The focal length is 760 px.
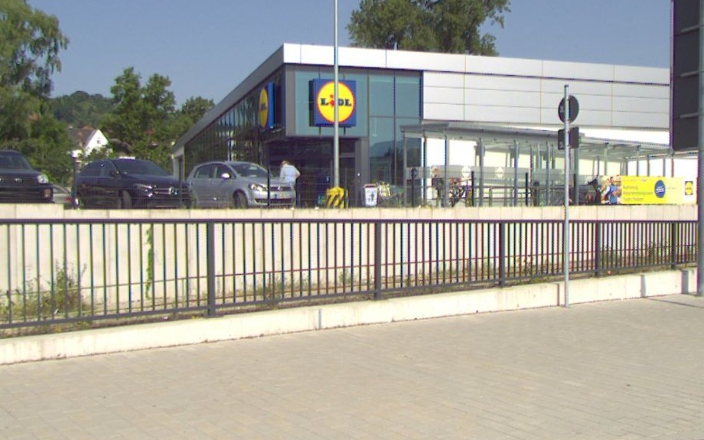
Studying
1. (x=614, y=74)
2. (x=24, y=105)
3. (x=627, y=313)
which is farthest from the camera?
(x=24, y=105)

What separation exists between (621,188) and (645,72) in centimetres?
1321

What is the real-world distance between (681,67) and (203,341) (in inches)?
438

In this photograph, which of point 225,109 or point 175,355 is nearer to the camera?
point 175,355

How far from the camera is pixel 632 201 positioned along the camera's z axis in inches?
1136

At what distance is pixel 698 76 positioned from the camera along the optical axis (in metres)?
14.6

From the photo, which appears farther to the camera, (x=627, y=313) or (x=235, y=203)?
(x=235, y=203)

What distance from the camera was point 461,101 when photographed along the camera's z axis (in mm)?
35684

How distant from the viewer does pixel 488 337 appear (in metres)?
8.72

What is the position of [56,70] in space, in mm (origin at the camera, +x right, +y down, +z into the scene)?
(-30441, -14824, 76915)

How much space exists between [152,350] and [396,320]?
11.2ft

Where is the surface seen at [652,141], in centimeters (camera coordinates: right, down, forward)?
(1288, -326, 3342)

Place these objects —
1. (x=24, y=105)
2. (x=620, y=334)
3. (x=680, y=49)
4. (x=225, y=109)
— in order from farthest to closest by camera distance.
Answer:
(x=24, y=105) → (x=225, y=109) → (x=680, y=49) → (x=620, y=334)

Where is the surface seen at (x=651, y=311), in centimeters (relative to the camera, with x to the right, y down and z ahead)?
(436, 130, 1128)

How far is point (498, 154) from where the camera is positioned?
36.6 m

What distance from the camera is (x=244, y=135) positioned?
133ft

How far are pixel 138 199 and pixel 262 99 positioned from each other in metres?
18.1

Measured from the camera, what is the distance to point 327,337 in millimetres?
8466

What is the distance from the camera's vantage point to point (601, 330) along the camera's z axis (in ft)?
30.8

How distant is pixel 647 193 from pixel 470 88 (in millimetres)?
9828

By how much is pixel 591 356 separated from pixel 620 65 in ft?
111

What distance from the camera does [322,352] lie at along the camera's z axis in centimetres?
764

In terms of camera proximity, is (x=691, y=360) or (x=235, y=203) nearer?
(x=691, y=360)
